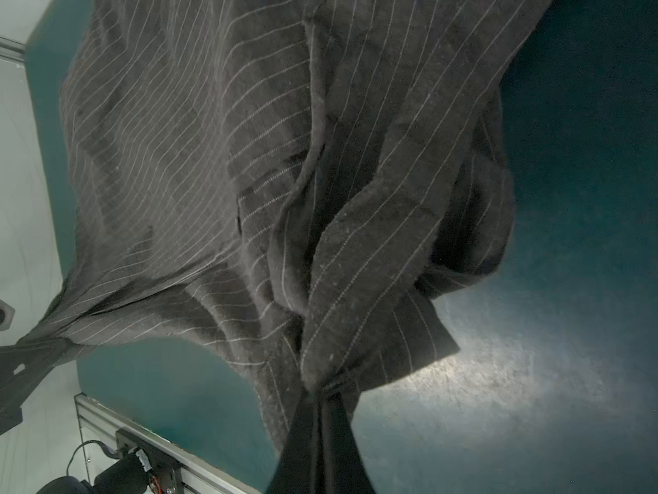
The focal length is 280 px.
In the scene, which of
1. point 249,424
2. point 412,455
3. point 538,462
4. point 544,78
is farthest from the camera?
point 249,424

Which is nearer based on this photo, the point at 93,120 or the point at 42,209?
the point at 93,120

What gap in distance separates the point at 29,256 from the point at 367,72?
763mm

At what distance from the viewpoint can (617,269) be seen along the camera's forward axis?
15.9 centimetres

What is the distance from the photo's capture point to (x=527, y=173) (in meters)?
0.171

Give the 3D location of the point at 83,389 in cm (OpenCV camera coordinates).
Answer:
(-54.8, 29.6, 58.4)

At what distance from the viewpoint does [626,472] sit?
0.168 m

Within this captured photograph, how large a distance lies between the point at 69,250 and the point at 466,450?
28.81 inches

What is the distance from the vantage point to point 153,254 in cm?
31.9

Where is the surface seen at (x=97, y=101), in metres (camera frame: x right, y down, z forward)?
(-0.295, -0.173, 0.327)

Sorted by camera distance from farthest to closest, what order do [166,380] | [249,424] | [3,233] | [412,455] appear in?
[3,233] → [166,380] → [249,424] → [412,455]

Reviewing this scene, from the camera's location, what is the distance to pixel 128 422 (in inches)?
18.74

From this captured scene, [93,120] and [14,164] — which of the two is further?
[14,164]

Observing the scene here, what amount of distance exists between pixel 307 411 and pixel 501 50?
0.627ft

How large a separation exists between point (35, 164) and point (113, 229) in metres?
0.435

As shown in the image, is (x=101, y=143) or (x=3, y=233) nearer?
(x=101, y=143)

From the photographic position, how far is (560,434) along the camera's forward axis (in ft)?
0.591

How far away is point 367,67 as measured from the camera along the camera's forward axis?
159mm

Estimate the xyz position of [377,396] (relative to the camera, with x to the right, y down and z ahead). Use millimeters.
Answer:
(40, 116, 236)

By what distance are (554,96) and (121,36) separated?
40.9 centimetres

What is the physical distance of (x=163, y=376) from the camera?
0.405 meters

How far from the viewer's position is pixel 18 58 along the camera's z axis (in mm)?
532

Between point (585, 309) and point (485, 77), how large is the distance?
134 mm
